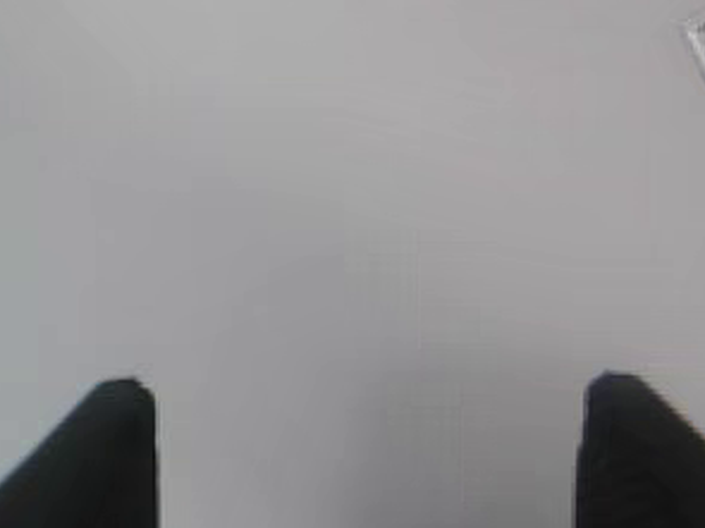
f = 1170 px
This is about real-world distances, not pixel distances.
The segment joining point <168, 381> and point <675, 244> has a length of 15.9 cm.
The segment joining point <166, 232> and point <113, 194> has a length of 1.9 cm.
The actual distance between point <125, 278> and point <223, 34> is close to 7.9 cm.
Point <168, 381> lies at roughly 36.1 cm from the camera.
Point <113, 194> has a depth from the camera of 35.1 cm.
